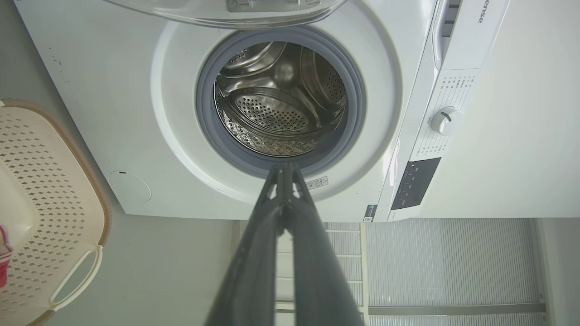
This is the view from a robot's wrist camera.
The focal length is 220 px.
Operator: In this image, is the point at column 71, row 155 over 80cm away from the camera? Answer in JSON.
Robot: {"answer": false}
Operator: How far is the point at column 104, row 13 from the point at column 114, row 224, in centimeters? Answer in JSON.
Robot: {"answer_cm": 54.6}
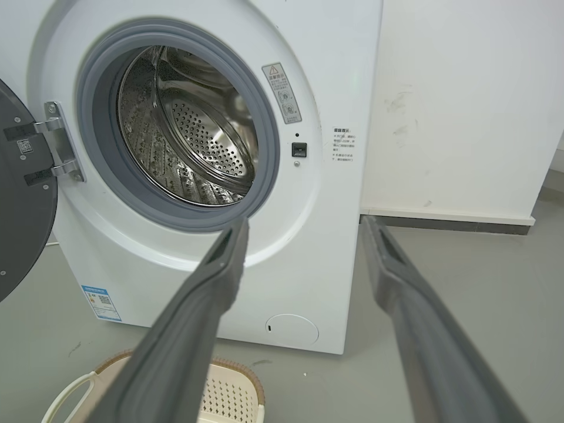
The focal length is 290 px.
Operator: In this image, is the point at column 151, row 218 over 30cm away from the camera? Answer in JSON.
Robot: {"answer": true}
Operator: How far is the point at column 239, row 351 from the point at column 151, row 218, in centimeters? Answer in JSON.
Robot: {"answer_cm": 36.5}
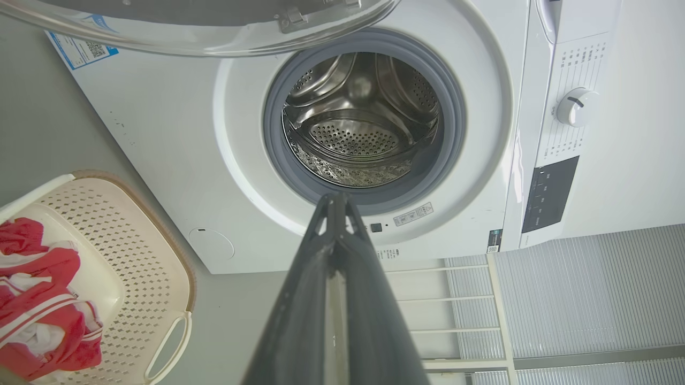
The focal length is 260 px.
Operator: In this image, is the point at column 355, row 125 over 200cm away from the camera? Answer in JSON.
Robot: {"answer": false}
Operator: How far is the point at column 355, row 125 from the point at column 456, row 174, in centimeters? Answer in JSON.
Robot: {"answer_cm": 41.4}
